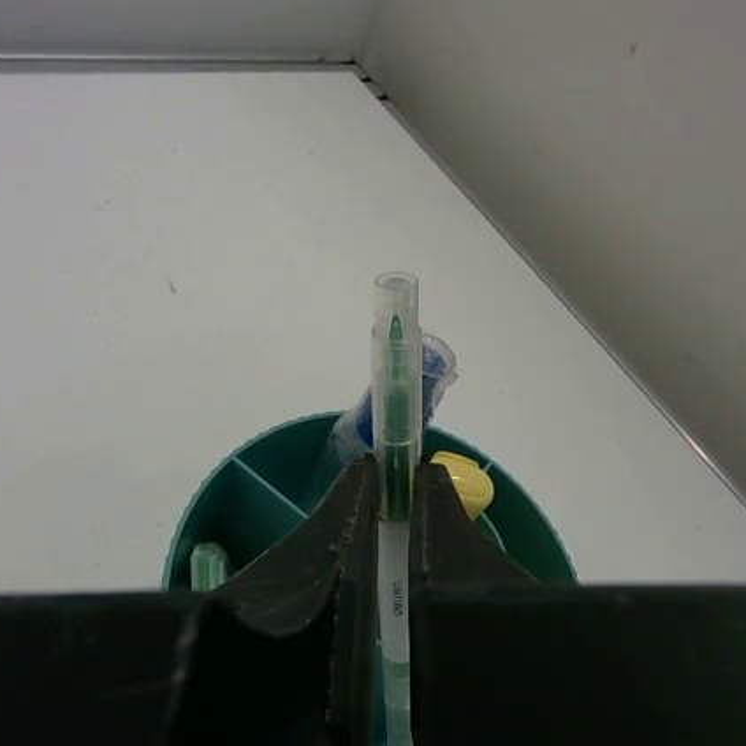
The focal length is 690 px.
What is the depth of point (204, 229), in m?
0.443
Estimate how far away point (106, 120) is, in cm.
47.4
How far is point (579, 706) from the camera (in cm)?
3.1
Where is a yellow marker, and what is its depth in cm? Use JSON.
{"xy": [472, 482], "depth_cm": 20.7}
